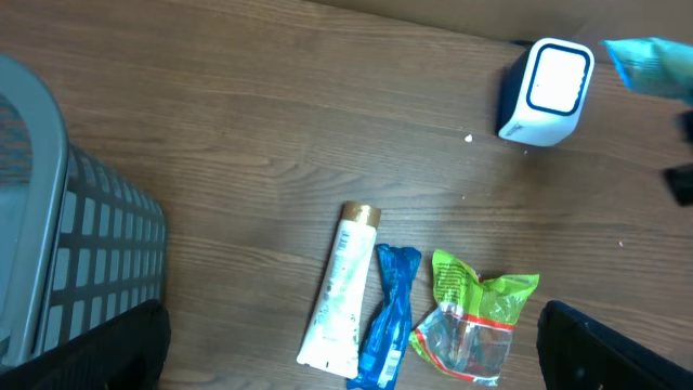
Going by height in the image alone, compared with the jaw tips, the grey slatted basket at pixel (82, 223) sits higher.
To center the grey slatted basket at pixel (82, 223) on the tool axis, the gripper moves 7.3 inches left and 2.1 inches down.
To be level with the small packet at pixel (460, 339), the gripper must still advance 9.1 inches.
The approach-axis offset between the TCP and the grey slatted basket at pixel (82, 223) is 5.5 inches.
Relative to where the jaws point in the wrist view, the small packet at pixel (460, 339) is 10.5 inches down.
